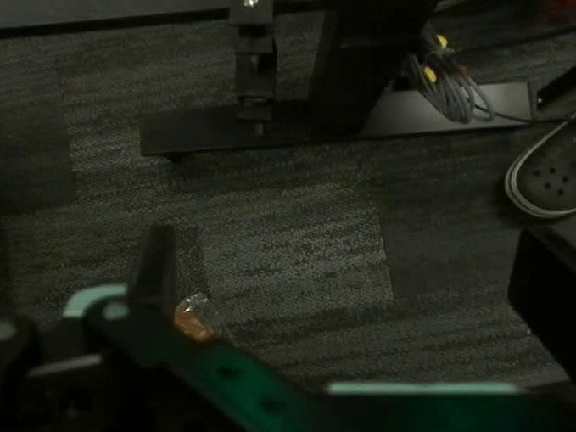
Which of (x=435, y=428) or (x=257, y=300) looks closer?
(x=435, y=428)

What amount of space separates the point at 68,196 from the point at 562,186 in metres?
0.81

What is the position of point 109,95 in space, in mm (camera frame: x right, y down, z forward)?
(-317, -214, 1083)

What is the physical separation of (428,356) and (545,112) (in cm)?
43.5

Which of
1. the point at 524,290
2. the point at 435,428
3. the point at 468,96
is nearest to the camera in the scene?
the point at 435,428

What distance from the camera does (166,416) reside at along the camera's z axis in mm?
94

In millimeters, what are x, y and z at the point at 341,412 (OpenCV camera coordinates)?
(7, 26, 84)

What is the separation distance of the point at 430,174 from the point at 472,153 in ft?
0.25

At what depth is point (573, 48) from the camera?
108.7cm

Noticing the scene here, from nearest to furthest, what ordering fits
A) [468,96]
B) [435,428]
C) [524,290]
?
[435,428] → [524,290] → [468,96]

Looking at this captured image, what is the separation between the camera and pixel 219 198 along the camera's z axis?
1.06m

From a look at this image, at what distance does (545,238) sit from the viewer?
0.501 feet

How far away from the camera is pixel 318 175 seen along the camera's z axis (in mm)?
1070

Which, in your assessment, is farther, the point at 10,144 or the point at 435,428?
the point at 10,144

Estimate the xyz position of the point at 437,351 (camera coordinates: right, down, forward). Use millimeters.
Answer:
(241, 222, 1039)

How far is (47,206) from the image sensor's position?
1059mm

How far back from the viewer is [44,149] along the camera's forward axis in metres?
1.07

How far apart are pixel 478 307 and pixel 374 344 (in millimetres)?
178

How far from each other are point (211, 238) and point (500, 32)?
59.9cm

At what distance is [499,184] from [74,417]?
103.4 cm

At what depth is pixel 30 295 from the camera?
1.04 m

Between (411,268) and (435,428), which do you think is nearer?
(435,428)

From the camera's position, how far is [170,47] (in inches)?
43.12
